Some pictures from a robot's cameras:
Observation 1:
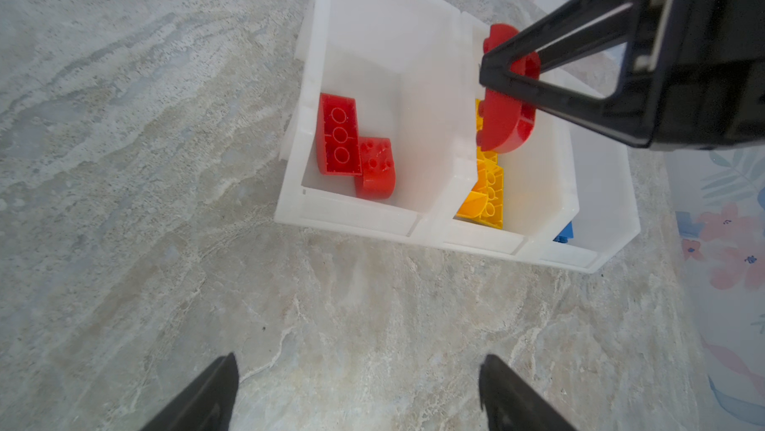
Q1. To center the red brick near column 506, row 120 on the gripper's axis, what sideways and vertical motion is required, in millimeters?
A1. Right: 91 mm, up: 56 mm

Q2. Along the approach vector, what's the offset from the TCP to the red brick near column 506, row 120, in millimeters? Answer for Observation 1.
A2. About 110 mm

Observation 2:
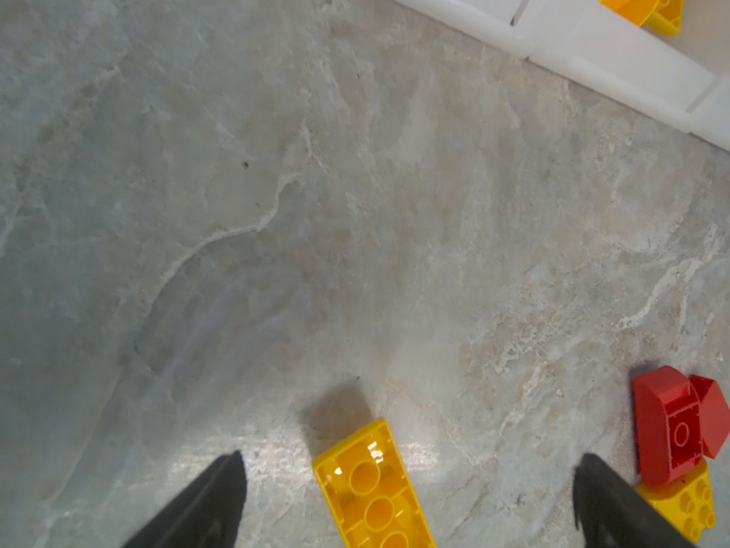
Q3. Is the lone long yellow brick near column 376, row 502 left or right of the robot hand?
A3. Left

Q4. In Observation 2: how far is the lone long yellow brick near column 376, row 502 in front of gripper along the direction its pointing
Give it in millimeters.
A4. About 34 mm

